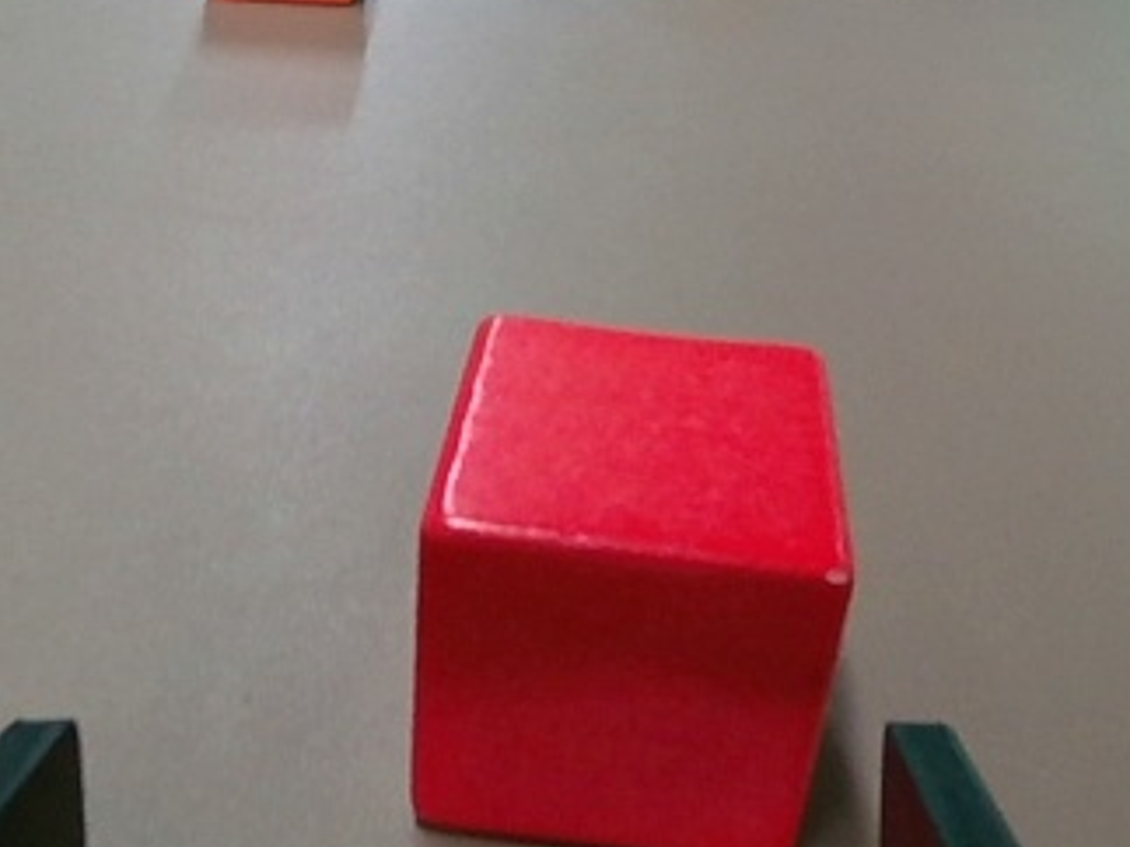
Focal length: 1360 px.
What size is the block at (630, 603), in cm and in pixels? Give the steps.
Actual span ≈ 6.6 cm
Opposite edges: (603, 845), (661, 337)
Span in pixels = √((661 - 603)² + (845 - 337)²) = 511 px
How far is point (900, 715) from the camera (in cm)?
19.9
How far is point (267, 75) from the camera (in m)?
0.40
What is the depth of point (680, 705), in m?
0.16
